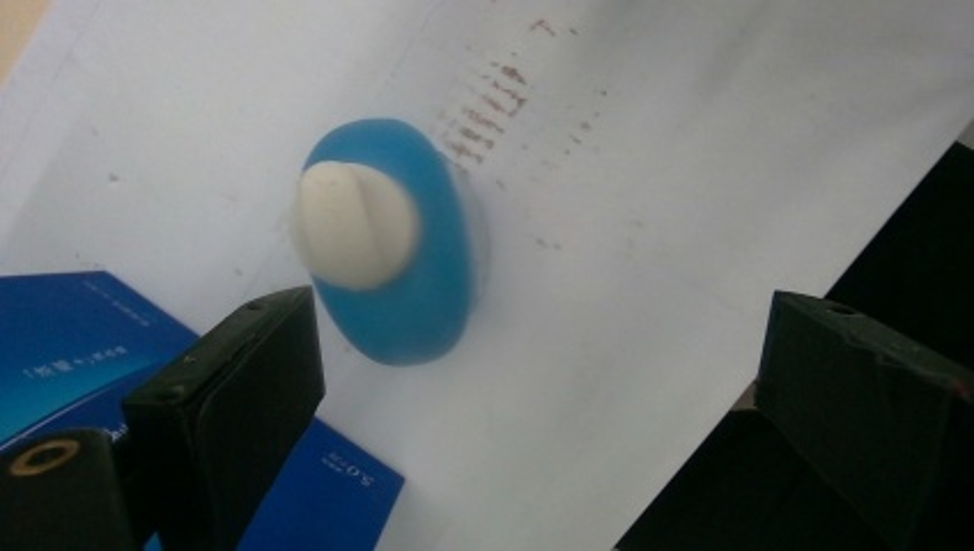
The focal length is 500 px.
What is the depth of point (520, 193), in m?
0.31
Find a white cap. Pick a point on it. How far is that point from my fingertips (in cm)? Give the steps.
Where the fingertips would meet: pixel (529, 309), depth ≈ 11.4 cm
White cap: pixel (357, 219), depth ≈ 12.2 cm
Ahead = object depth − fingertip depth = 12.2 − 11.4 = 0.8 cm
Right of the fingertips ≈ -4.1 cm
Down from the fingertips ≈ -2.1 cm
Straight-line distance = √(ahead² + right² + down²) = √(0.8² + (-4.1)² + (-2.1)²) = 4.7 cm
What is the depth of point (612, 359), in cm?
31.9
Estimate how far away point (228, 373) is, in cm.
7.0
